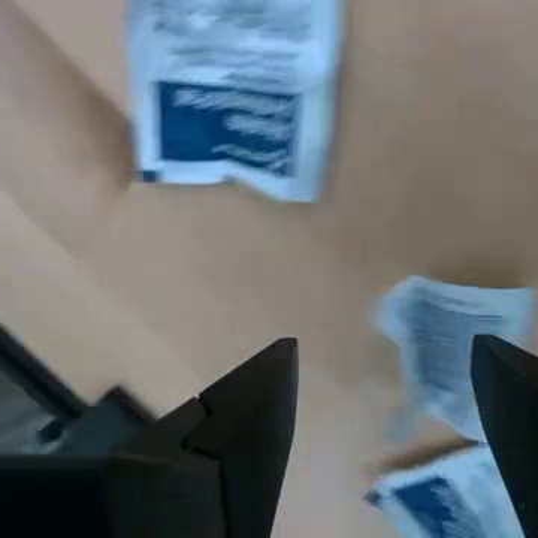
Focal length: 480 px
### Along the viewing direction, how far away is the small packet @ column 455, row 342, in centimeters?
12.2 cm

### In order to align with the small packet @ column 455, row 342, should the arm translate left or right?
right

